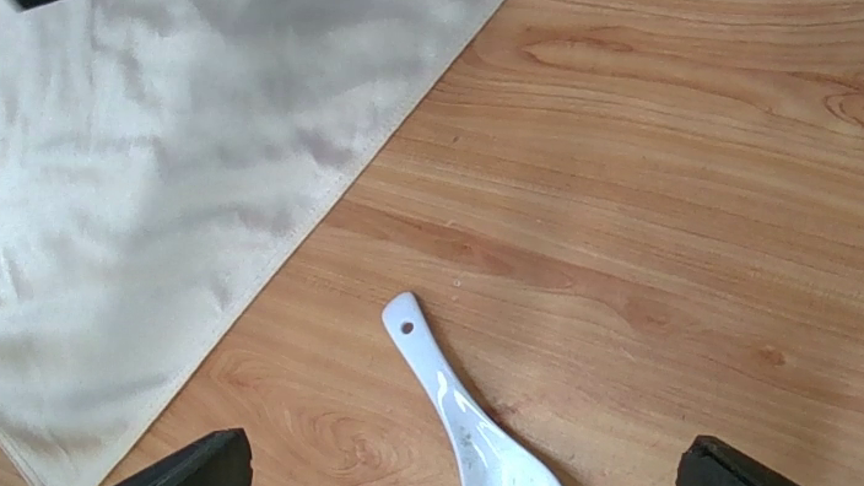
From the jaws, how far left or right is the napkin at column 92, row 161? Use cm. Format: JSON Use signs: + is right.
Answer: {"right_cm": -21}
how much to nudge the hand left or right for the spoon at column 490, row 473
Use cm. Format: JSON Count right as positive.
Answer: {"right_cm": 1}
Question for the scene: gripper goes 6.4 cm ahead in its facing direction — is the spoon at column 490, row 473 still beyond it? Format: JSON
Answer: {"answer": true}
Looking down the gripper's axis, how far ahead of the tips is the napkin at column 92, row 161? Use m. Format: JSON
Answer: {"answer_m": 0.28}
